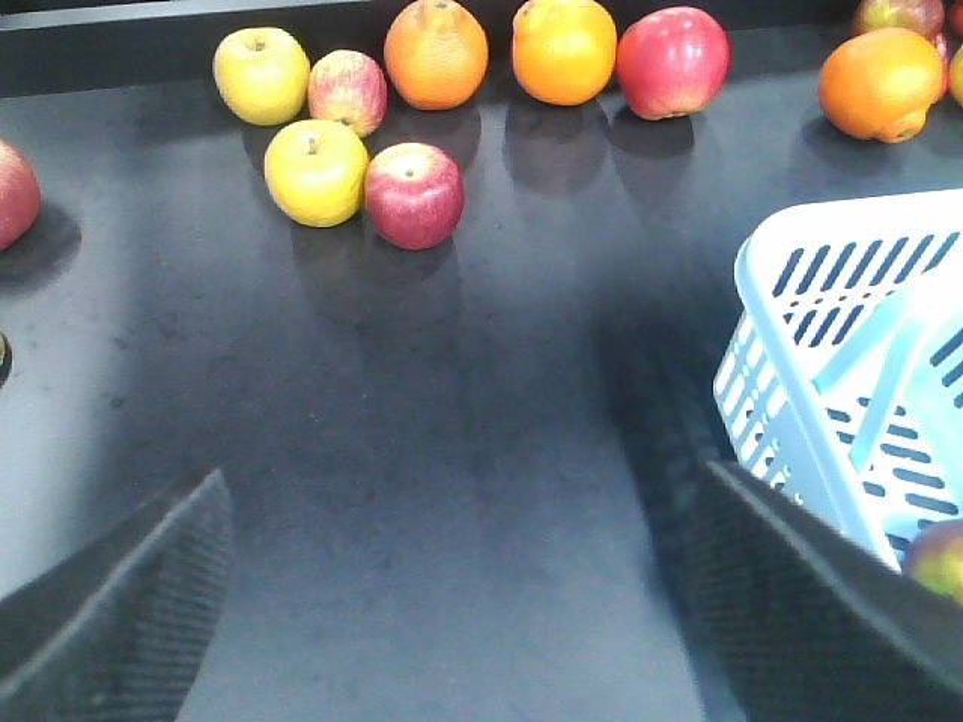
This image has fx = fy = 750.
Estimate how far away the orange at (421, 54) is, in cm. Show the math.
Real size ≈ 9.0 cm
Opposite edges: (384, 54), (488, 54)
Apparent size = 488 − 384 = 104 px
Distance = focal length × real size / apparent size = 750 × 9.0 / 104 = 64.9 cm
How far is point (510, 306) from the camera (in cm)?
56.1
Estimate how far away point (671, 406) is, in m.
0.514
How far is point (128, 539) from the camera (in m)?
0.094
